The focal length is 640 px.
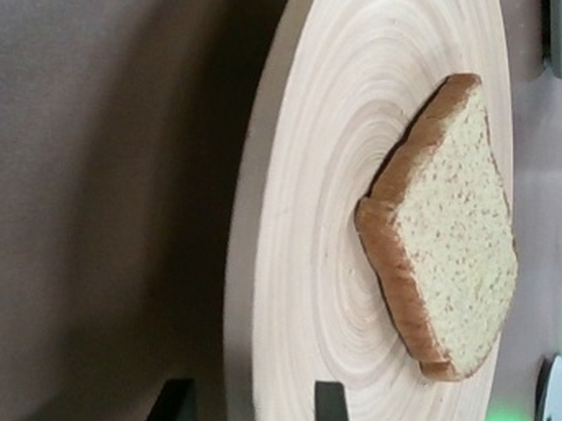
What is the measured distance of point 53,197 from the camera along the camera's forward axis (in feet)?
0.51

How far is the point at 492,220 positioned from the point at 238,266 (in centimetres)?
24.1

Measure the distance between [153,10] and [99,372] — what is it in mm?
101

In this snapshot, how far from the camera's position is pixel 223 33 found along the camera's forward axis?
20.6cm

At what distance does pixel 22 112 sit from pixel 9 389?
0.210 feet

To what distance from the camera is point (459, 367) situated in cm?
33.2

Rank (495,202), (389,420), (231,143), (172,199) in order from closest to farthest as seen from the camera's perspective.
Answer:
(172,199)
(231,143)
(389,420)
(495,202)

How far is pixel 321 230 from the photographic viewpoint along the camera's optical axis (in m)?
0.24

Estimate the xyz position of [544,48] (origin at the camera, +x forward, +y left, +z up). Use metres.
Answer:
(0.703, -0.297, 0.182)

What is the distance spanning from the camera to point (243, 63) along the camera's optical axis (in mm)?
215

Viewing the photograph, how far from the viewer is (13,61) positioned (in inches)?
5.62

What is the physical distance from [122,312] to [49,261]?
0.096 feet

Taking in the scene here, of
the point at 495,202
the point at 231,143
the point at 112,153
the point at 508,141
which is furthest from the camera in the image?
the point at 508,141

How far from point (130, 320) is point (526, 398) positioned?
2.356 ft

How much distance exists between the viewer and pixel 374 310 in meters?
0.30

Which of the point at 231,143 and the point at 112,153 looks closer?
the point at 112,153

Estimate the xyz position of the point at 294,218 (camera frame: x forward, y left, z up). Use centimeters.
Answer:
(21.3, -0.4, -0.3)

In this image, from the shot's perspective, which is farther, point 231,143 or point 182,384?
point 231,143

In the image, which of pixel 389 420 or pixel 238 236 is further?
pixel 389 420

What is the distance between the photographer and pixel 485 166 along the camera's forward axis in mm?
339

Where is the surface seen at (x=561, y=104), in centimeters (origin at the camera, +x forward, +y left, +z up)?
(84.0, -37.6, 14.3)

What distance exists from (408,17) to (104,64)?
157mm

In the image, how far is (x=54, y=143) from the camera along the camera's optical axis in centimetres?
15.4
